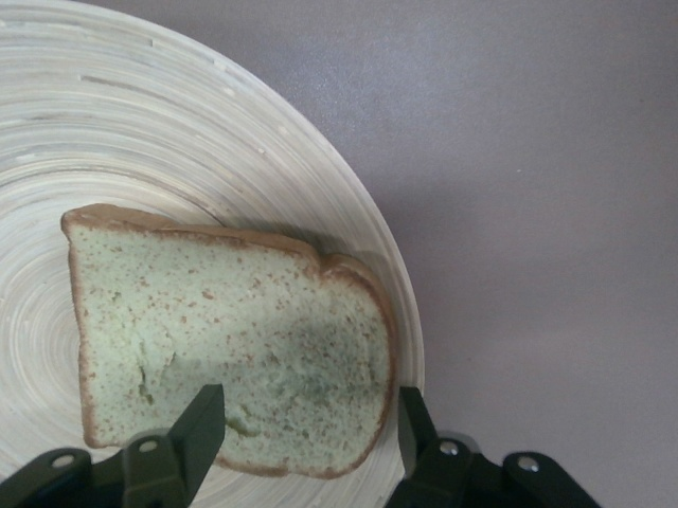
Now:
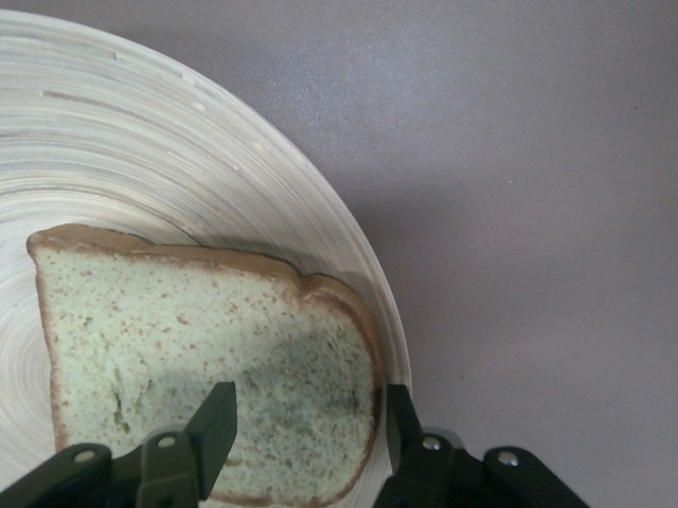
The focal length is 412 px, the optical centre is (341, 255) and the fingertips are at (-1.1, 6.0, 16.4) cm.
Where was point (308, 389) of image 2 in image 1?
[327, 362]
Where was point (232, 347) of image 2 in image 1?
[254, 321]
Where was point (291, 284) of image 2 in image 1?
[313, 260]
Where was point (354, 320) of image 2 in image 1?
[372, 295]
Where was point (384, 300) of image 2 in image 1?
[399, 279]
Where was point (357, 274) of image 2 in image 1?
[374, 254]
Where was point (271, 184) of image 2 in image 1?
[294, 167]
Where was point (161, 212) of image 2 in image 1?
[187, 193]
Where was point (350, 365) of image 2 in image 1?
[367, 339]
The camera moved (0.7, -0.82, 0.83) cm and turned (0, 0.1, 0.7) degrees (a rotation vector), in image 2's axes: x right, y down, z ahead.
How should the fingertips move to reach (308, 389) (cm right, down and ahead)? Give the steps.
Match in image 1: (327, 362)
Lens distortion: small
Without the rotation = (327, 362) rotated by (0, -0.1, -0.7) degrees = (328, 362)
Disparity in y = 362 − 389 = -27 px
Pixels from centre = 362 − 255 = 107 px
Depth = (focal length × move down − pixels from centre × move ahead) ÷ disparity = (412 × (-0.82) − 107 × 0.83) ÷ (-27) = (-337.84 − 88.81) ÷ (-27) = -426.65 ÷ (-27) = 15.8 cm
Right of the camera = (x − centre x) × depth ÷ focal length = (308 − 341) × 15.8 ÷ 412 = -1.3 cm
Down from the camera = (y − centre y) × depth ÷ focal length = (389 − 255) × 15.8 ÷ 412 = 5.1 cm
Offset = (right, down, depth) − fingertips = (-1.3, 5.1, 15.8) − (-1.1, 6.0, 16.4) = (-0.2, -0.9, -0.6) cm
Between the fingers? yes
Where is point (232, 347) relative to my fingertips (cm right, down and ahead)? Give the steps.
Match in image 1: (254, 321)
Lens distortion: small
Without the rotation = (254, 321) rotated by (0, -0.1, -0.7) degrees = (254, 322)
Disparity in y = 322 − 347 = -25 px
Pixels from centre = 322 − 255 = 67 px
Depth = (focal length × move down − pixels from centre × move ahead) ÷ disparity = (412 × (-0.82) − 67 × 0.83) ÷ (-25) = (-337.84 − 55.61) ÷ (-25) = -393.45 ÷ (-25) = 15.7 cm
Right of the camera = (x − centre x) × depth ÷ focal length = (232 − 341) × 15.7 ÷ 412 = -4.2 cm
Down from the camera = (y − centre y) × depth ÷ focal length = (347 − 255) × 15.7 ÷ 412 = 3.5 cm
Offset = (right, down, depth) − fingertips = (-4.2, 3.5, 15.7) − (-1.1, 6.0, 16.4) = (-3.1, -2.5, -0.7) cm
Between the fingers? no
